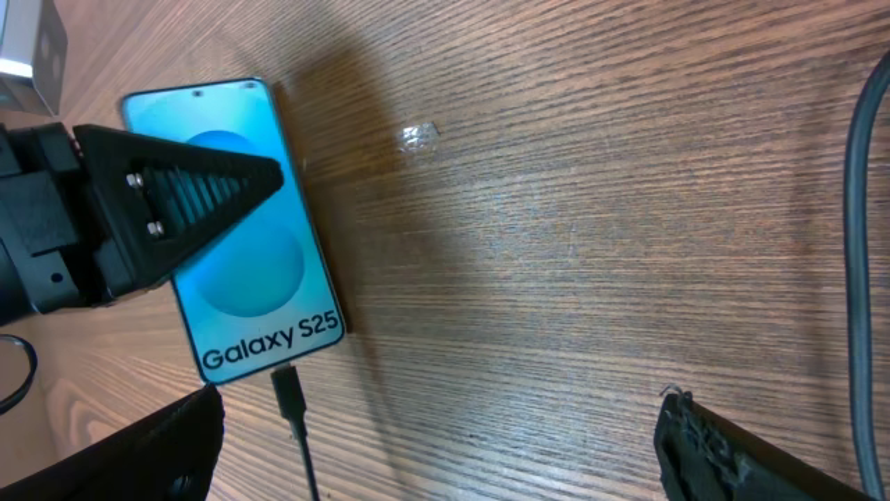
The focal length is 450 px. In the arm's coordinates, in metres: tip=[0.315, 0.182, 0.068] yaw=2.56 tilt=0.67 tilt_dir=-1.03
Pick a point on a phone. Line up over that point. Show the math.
Phone: at (255, 291)
Spot straight below the gripper: (572, 320)
Error right in the picture ≈ -0.139 m
Error up in the picture ≈ -0.004 m
Picture right, in the arm's axes = (cos(yaw), sin(yaw)) = (cos(2.56), sin(2.56)) = (-0.836, 0.549)
Picture up, in the arm's axes = (-sin(yaw), cos(yaw)) = (-0.549, -0.836)
Move = error right × picture right + error up × picture up = -0.139 × (-0.836, 0.549) + (-0.004) × (-0.549, -0.836) = (0.118, -0.073) m
New position = tip + move = (0.315, 0.182) + (0.118, -0.073) = (0.433, 0.109) m
Distance to move = √(0.118² + (-0.073)²) = 0.139 m
Lined up before the move (within 0.02 m)? 0.139 ≥ 0.02, so no
